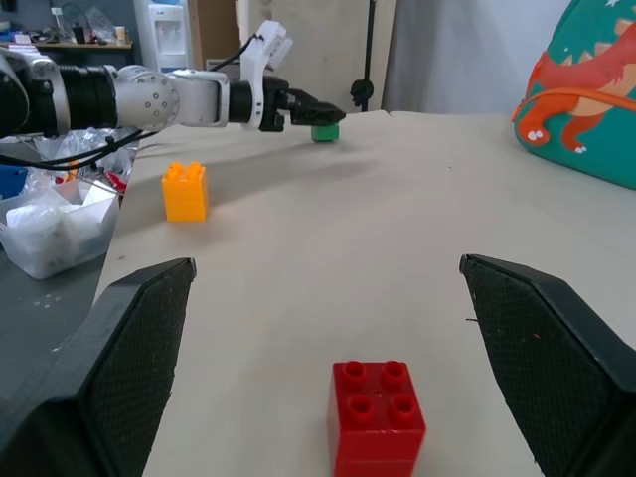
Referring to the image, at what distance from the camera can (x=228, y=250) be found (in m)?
0.312

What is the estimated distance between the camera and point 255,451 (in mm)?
172

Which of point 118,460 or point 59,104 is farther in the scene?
point 59,104

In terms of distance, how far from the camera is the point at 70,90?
0.323 m

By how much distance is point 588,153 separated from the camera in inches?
18.72

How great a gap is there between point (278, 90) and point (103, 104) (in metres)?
0.178

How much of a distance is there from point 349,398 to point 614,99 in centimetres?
50.0

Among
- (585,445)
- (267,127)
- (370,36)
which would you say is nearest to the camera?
(585,445)

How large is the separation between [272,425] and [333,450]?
0.040 m

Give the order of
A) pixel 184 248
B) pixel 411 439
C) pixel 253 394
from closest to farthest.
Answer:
pixel 411 439, pixel 253 394, pixel 184 248

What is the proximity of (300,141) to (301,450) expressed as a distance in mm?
443

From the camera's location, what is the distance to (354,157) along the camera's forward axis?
504mm

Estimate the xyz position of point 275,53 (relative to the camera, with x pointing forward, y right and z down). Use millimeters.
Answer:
(417, -38, -199)

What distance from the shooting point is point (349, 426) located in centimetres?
13.6

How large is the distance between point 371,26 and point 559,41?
586 millimetres

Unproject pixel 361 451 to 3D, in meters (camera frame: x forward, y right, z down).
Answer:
(0.141, 0.018, 0.077)

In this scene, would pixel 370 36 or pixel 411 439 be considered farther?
pixel 370 36

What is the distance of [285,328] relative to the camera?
0.781 feet

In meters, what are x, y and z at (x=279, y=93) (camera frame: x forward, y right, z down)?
(0.434, -0.035, -0.161)

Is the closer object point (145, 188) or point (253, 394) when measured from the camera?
point (253, 394)

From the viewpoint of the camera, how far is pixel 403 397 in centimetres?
14.5

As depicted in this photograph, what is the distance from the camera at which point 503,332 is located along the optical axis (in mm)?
84

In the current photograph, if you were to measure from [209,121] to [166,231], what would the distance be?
0.140 m
